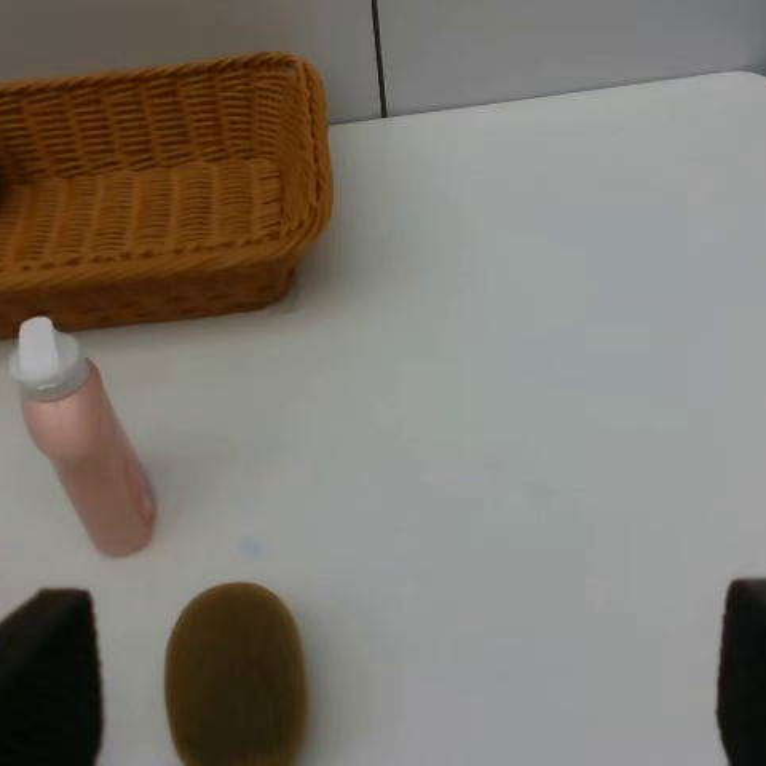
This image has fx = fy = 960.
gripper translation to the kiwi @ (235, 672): 6 centimetres to the left / 16 centimetres down / 20 centimetres forward.
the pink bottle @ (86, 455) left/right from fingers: 12 centimetres to the left.
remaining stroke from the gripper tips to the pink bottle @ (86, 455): 25 centimetres.
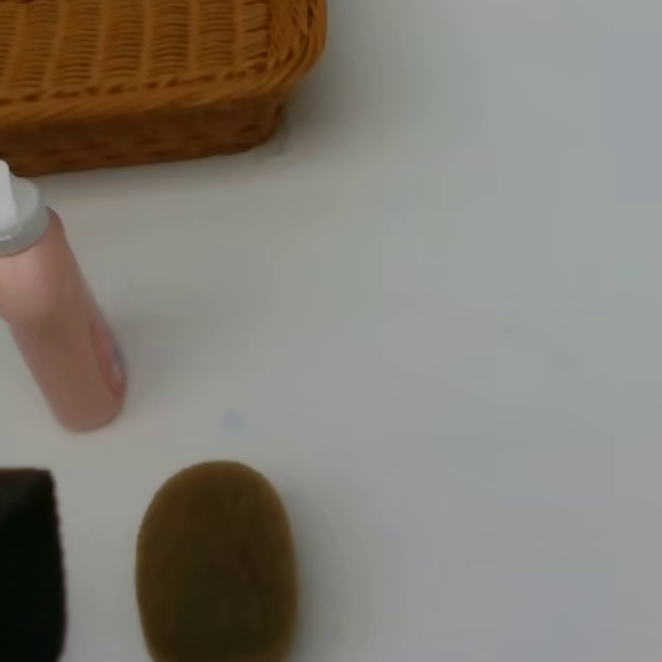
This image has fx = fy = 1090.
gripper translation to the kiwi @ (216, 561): 6 centimetres to the left / 16 centimetres down / 20 centimetres forward.
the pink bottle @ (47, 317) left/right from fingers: 12 centimetres to the left.
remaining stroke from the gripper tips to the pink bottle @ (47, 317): 25 centimetres.
